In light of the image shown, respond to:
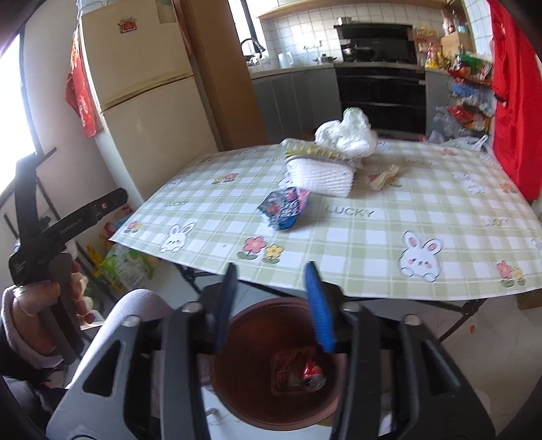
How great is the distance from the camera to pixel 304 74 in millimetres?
1734

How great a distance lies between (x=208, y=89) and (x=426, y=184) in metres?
0.984

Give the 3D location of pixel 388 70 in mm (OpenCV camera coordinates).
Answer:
(1082, -1356, 1345)

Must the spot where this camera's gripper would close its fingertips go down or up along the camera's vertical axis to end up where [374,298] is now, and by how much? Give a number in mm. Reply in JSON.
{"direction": "down", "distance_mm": 70}

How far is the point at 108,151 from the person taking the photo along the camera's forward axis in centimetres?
68.1

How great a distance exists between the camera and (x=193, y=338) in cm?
6.3

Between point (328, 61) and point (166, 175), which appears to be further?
point (328, 61)

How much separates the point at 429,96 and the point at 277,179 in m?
1.880

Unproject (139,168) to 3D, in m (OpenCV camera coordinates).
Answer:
(-0.520, -0.191, 0.691)

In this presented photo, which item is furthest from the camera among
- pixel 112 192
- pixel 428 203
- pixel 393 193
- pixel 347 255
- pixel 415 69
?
pixel 415 69

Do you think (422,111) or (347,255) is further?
(422,111)

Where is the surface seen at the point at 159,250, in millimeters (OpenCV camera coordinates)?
(-249, 75, 411)

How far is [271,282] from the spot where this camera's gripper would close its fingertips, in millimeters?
175

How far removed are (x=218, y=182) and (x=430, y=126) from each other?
2.000 m

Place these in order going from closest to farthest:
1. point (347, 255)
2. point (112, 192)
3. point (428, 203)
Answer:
point (112, 192) < point (347, 255) < point (428, 203)

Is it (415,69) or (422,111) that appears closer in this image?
(415,69)

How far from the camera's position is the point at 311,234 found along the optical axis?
35.3 centimetres

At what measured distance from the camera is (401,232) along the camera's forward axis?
0.992 ft

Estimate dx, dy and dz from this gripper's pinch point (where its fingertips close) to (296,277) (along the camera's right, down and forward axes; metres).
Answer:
(0.035, 0.050, 0.162)

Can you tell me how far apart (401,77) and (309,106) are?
103.1 centimetres

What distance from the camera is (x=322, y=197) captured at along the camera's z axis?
0.427m

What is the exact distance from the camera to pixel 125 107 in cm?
56.2

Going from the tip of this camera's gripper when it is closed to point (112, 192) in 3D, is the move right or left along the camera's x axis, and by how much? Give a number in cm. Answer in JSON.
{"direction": "left", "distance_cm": 17.0}

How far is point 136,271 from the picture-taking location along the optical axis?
3.081ft

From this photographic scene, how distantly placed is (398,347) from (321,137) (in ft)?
1.570

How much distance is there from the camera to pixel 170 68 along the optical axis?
2.150 feet

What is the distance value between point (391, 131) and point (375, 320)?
2.245m
